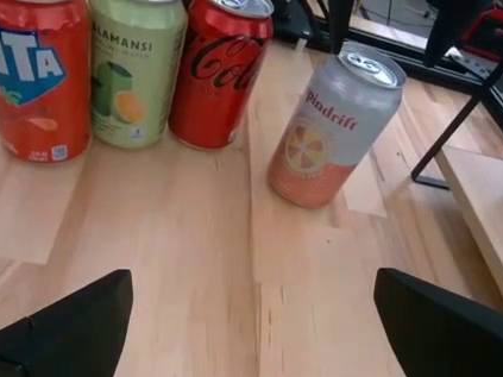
With respect to the gripper tips, the lateral displacement of the green can near (138, 25) is 64 mm left.
Seen from the gripper's frame, the fingertips reach the red Coca-Cola can near (228, 36) by moving 6 mm left, 80 mm up and 200 mm forward.
The up/down move of the end effector in its own frame that lines it up with the red Fanta can near (32, 31) is 78 mm up.
Aligning the TCP with the red Fanta can near (32, 31) requires a shift to the left.
Lining up the fingers on the pale Spindrift can near (350, 101) means moving them 76 mm right and 38 mm up.
